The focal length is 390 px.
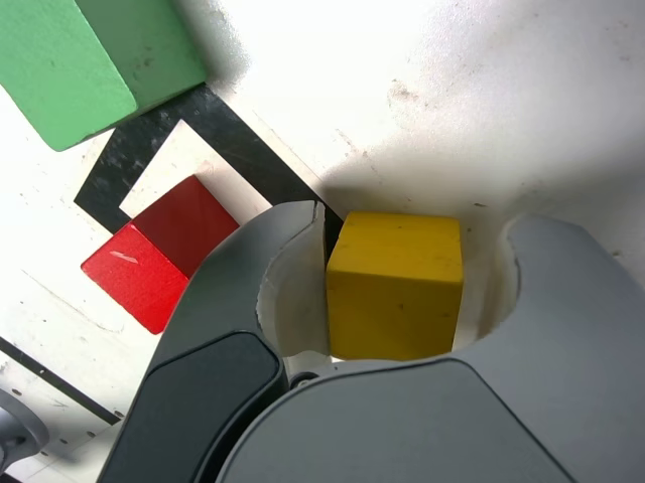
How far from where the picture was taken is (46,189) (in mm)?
188

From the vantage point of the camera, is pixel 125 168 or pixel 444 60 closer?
pixel 444 60

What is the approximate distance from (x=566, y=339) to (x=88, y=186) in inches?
7.58

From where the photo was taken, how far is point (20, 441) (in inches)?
13.54

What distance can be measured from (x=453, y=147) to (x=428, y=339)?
6.3cm

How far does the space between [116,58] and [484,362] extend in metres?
0.110

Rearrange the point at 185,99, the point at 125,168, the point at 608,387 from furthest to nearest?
1. the point at 125,168
2. the point at 185,99
3. the point at 608,387

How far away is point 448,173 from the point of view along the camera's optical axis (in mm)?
134

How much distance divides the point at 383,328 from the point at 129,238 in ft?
0.295

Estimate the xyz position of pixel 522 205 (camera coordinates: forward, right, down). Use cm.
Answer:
(13.4, 6.9, -1.2)

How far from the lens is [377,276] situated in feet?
0.370

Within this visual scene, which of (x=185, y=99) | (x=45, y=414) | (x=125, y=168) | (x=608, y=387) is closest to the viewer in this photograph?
(x=608, y=387)

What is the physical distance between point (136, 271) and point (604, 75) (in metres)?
0.159

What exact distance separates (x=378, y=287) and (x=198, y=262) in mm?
69

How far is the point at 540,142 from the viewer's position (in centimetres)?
12.1

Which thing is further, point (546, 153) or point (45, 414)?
point (45, 414)

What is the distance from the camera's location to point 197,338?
0.074 m

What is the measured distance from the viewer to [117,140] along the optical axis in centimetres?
16.2

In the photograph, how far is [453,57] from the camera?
11.5 cm

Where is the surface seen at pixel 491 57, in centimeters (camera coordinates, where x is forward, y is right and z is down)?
(11.3, 5.0, -5.3)

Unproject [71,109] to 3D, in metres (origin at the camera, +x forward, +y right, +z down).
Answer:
(0.110, -0.070, -0.038)

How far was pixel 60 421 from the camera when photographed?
338 millimetres
